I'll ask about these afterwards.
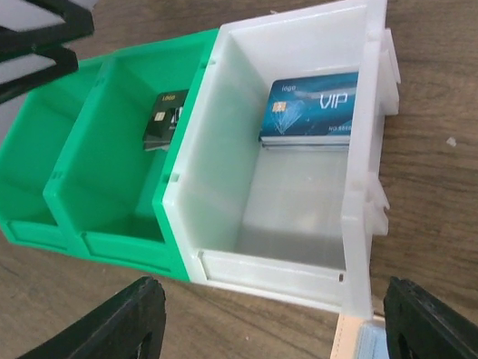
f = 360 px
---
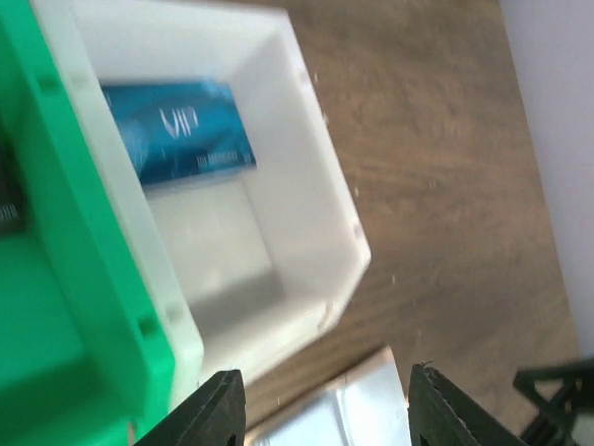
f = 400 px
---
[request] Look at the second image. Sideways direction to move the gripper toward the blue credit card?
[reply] Left
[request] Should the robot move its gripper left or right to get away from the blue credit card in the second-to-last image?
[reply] Left
